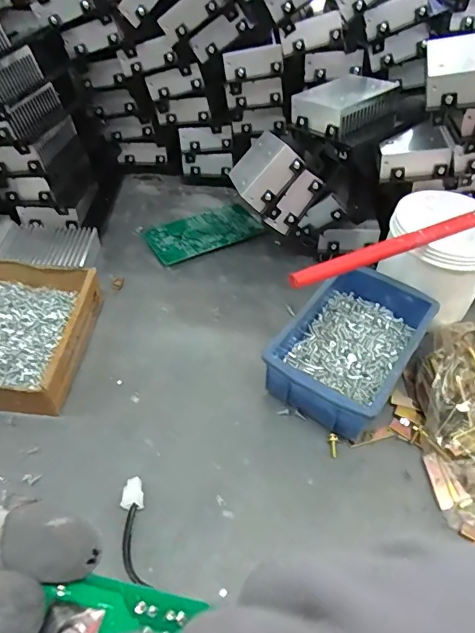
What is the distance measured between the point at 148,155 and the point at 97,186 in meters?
0.079

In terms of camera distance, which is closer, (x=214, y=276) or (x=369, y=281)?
(x=369, y=281)

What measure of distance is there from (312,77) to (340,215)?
16.4cm

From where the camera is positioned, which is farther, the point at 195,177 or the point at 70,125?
the point at 195,177

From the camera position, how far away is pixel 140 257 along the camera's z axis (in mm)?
499

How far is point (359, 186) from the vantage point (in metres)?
0.506

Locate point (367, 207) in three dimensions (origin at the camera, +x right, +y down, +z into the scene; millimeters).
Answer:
(139, -117, 506)

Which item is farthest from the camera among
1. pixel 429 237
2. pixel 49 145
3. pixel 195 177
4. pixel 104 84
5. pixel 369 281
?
pixel 195 177

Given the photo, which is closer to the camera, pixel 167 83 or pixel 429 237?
pixel 429 237

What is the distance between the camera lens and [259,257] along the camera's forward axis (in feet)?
1.676

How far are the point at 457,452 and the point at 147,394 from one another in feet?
0.805

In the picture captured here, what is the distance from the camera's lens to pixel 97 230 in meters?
0.495

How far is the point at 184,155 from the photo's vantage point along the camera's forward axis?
1.843 feet

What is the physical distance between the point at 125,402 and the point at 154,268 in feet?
0.515

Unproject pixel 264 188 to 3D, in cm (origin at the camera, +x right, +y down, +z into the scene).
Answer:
(2.5, -11.9, 43.8)

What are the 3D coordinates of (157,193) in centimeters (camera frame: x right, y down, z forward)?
(-10.0, -15.5, 59.3)

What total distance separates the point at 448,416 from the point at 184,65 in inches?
16.92

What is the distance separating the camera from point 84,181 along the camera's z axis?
1.642 feet

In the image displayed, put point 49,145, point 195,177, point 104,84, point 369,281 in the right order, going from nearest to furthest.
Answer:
point 369,281 → point 49,145 → point 104,84 → point 195,177

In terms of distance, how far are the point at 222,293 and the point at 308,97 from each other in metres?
0.216

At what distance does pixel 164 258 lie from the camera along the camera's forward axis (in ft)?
1.633

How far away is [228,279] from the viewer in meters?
0.487

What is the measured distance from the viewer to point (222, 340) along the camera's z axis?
1.447 feet
